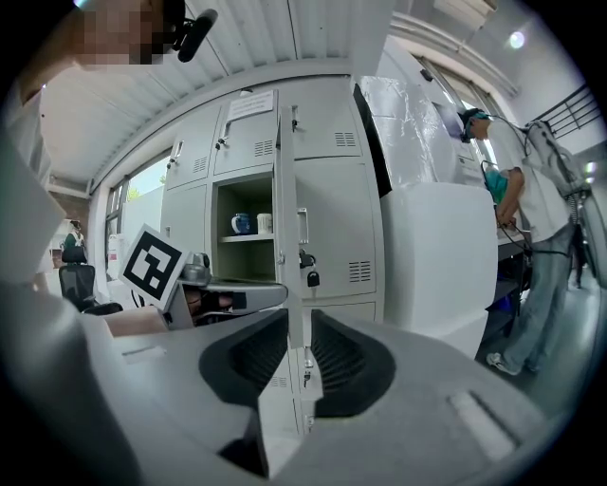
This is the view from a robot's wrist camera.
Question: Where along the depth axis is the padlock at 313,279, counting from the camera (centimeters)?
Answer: 39.4 cm

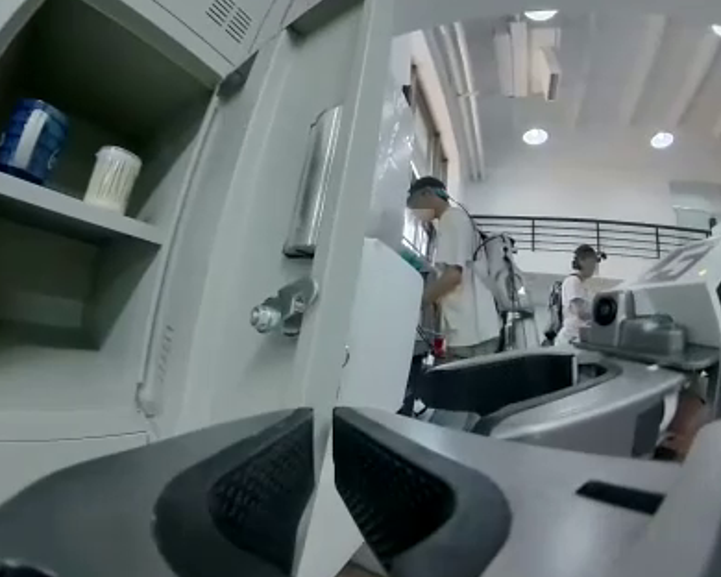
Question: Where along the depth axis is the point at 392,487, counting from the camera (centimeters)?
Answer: 7.2 cm

